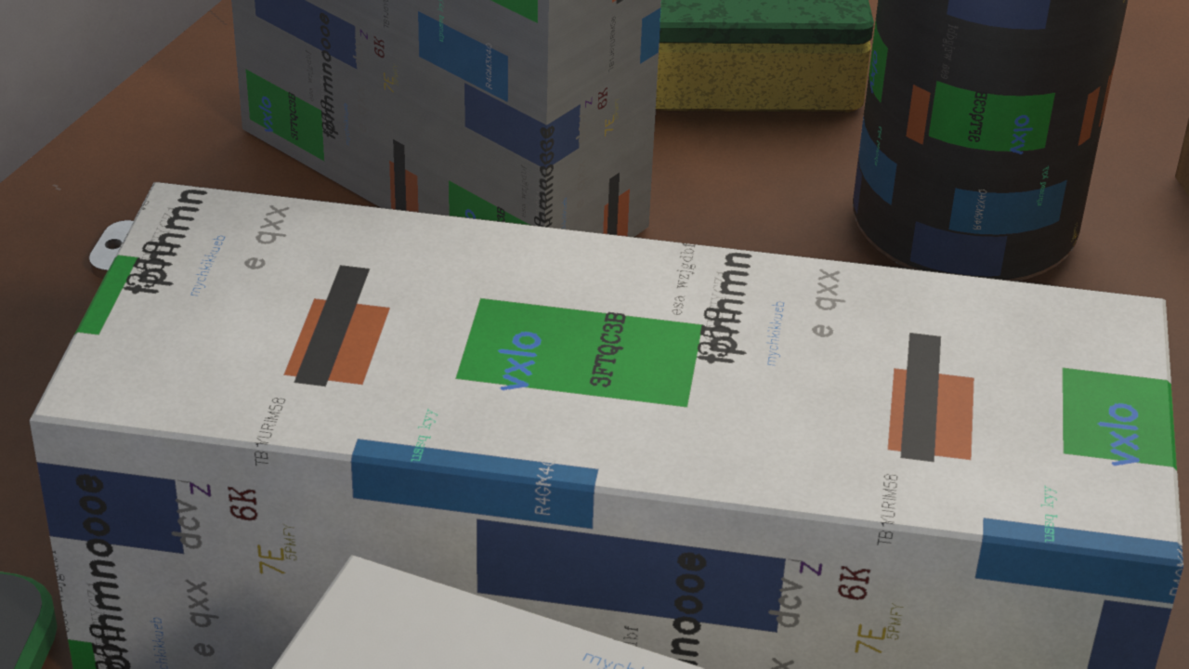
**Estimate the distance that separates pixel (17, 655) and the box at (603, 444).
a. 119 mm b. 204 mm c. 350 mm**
a

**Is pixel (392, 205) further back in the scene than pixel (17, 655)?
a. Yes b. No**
a

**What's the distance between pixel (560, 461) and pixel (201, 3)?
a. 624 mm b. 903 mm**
b

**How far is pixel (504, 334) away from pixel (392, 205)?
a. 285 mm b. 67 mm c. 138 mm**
c

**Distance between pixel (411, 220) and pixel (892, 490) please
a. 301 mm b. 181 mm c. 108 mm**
c

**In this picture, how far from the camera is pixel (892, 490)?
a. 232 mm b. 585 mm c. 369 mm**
c

